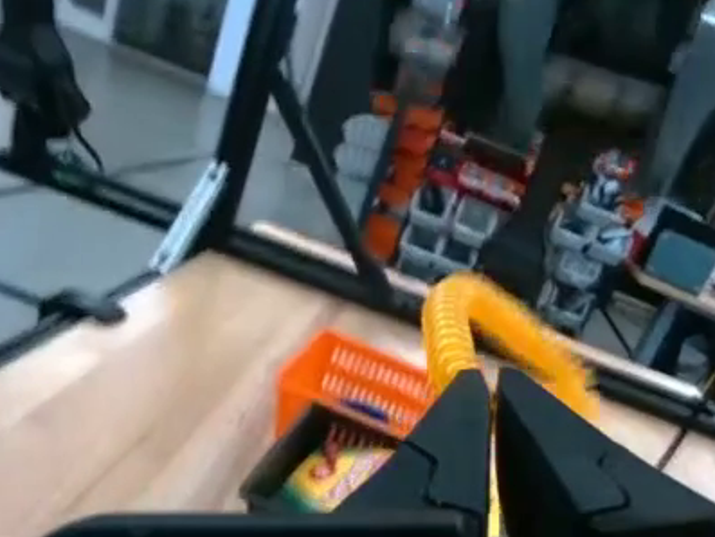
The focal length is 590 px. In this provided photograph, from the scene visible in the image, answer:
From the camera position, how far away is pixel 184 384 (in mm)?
477

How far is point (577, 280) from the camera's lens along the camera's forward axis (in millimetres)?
2238

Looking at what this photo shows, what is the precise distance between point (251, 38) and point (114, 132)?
135.13 inches

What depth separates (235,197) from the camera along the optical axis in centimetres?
73.3

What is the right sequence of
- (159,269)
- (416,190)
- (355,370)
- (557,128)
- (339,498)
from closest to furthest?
1. (557,128)
2. (339,498)
3. (355,370)
4. (159,269)
5. (416,190)

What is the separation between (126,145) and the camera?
3.650 metres

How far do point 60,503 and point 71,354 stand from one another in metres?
0.156

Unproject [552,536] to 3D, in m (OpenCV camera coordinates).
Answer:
(0.023, 0.032, 0.065)

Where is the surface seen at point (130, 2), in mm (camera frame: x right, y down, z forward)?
(-1753, -2079, 4884)

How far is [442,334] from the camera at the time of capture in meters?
0.121

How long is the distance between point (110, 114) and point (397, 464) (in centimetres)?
441.2

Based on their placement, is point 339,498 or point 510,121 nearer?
point 510,121

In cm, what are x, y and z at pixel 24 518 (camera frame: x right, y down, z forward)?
(-17.4, 13.2, 32.3)

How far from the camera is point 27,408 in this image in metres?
0.401

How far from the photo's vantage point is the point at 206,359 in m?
0.521

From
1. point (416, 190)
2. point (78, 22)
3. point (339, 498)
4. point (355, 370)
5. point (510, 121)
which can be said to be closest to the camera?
point (510, 121)

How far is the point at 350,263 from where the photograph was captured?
804mm

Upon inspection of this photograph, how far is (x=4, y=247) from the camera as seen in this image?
2377mm

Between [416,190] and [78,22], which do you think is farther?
[78,22]

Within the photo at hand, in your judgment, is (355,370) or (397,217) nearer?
(355,370)

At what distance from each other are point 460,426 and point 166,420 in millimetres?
392

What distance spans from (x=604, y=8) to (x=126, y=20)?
538.8 centimetres

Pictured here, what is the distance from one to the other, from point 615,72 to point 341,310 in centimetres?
51.7
